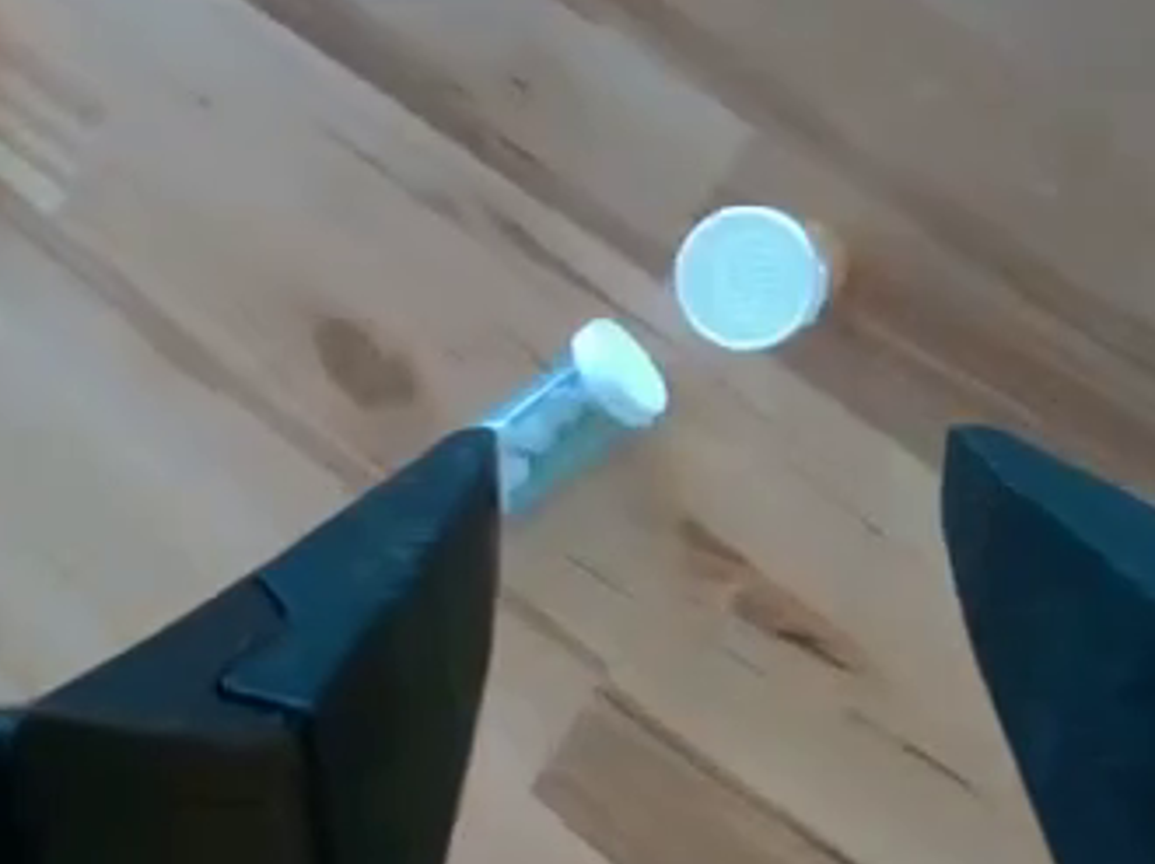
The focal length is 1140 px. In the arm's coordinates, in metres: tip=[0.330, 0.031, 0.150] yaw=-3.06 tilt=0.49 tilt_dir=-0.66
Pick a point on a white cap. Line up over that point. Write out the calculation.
White cap: pixel (754, 278)
Going straight down, the gripper lands at: (938, 337)
Offset right in the image ≈ -0.025 m
Offset up in the image ≈ 0.015 m
Image right, in the arm's axes = (cos(yaw), sin(yaw)) = (cos(-3.06), sin(-3.06)) = (-0.997, -0.082)
Image up, in the arm's axes = (-sin(yaw), cos(yaw)) = (0.082, -0.997)
Move = offset right * image right + offset up * image up = -0.025 * (-0.997, -0.082) + 0.015 * (0.082, -0.997) = (0.026, -0.013) m
Goal = tip + move = (0.330, 0.031) + (0.026, -0.013) = (0.356, 0.018) m
Distance to move = sqrt(0.026^2 + (-0.013)^2) = 0.029 m
Lined up to begin with (within 0.02 m)? 0.029 >= 0.02, so no
